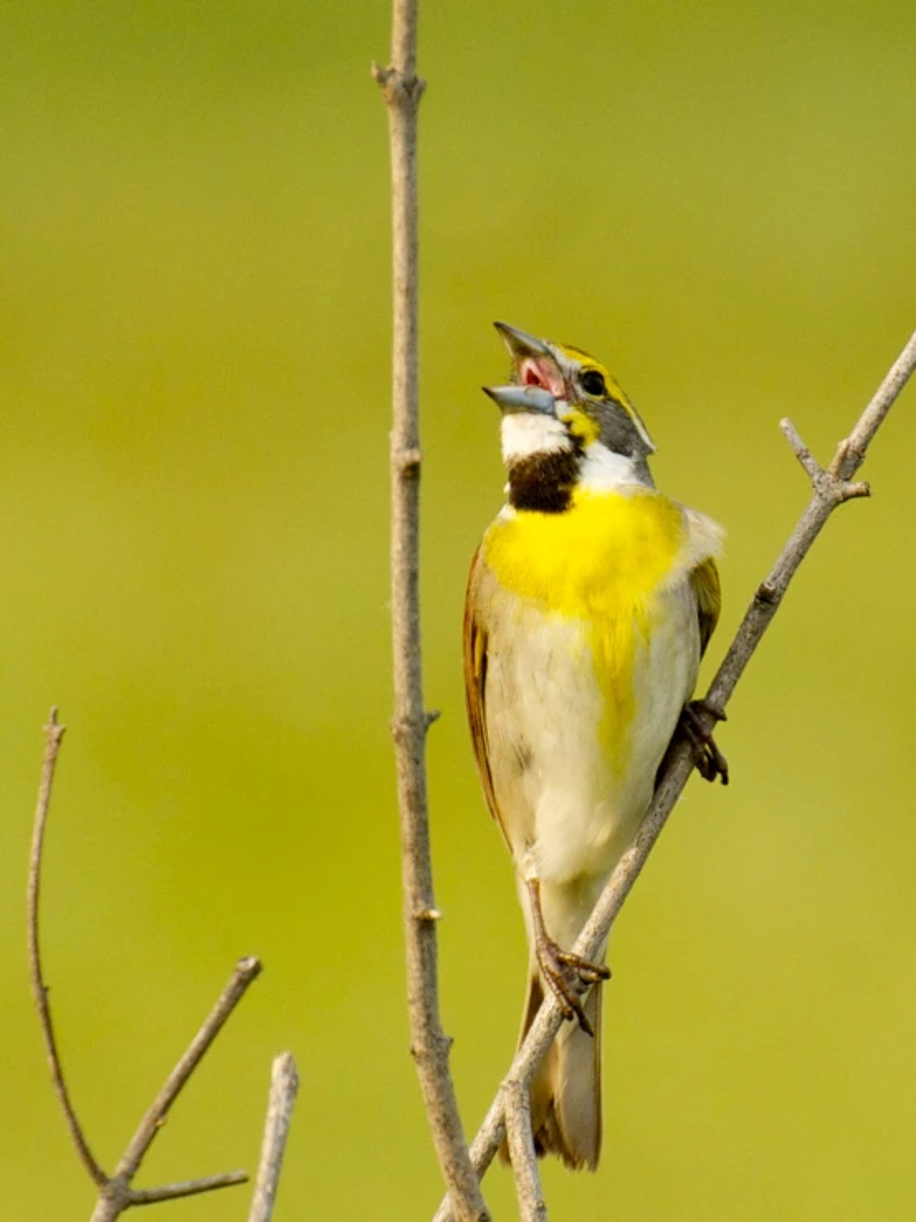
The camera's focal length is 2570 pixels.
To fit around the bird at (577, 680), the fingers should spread 5.0 cm.
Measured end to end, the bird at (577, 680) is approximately 15.9 cm.
